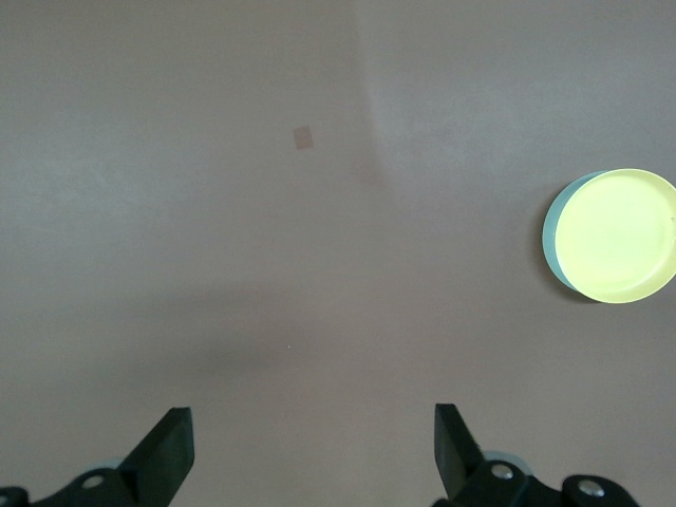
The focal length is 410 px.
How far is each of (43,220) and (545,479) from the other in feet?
2.821

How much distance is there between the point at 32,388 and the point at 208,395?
0.901 ft

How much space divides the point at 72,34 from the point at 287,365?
1.818 feet

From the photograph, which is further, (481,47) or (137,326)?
(137,326)

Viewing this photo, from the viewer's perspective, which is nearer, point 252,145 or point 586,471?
point 252,145

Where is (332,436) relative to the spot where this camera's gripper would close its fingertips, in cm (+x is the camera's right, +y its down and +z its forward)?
(-0.4, 21.6, 47.1)

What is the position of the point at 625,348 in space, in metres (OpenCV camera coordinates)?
(0.429, 0.136, 0.611)

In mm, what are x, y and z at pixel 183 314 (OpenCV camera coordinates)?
(-236, 84, 610)

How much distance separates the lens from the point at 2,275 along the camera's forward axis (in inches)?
23.77

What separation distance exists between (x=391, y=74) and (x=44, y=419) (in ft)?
2.421

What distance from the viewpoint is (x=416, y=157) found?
57.5cm

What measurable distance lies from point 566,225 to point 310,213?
1.191 feet

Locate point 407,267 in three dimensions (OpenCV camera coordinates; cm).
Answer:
(9.6, 1.4, 59.7)

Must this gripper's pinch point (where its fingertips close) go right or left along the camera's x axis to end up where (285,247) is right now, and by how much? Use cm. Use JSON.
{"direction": "left", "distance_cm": 7.0}

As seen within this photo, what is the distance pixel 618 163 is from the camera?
0.574 metres

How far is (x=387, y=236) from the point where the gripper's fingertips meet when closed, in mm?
443

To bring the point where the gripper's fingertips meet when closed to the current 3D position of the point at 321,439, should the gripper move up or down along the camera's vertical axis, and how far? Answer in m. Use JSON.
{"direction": "down", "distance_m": 0.221}

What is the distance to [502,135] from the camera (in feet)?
1.869

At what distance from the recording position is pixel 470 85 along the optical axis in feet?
1.839

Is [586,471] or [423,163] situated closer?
[423,163]

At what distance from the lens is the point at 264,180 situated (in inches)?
22.87

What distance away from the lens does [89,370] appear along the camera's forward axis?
62.4 cm

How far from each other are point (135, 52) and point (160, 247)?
271mm

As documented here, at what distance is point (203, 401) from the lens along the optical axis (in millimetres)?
629

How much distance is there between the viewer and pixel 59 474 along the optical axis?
0.648 m
